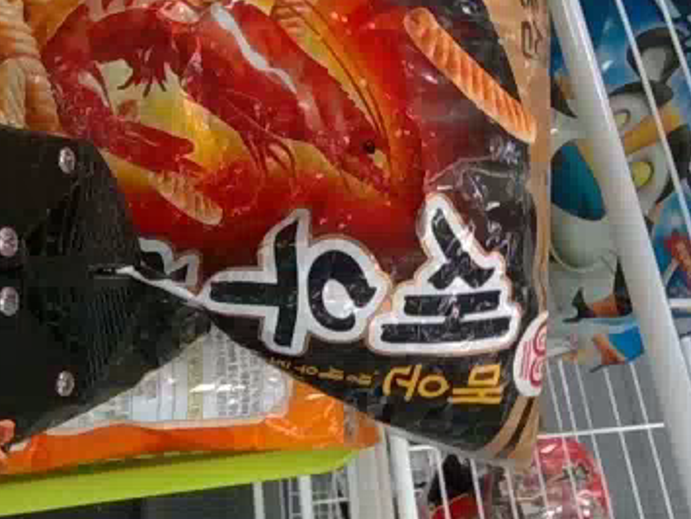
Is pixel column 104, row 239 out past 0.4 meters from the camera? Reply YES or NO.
NO
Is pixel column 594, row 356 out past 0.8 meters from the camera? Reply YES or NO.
NO
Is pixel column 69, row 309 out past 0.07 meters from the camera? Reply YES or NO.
YES
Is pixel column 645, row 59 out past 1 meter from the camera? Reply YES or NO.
NO
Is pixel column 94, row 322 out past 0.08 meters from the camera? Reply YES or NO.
YES
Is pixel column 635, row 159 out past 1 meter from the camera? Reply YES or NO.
NO
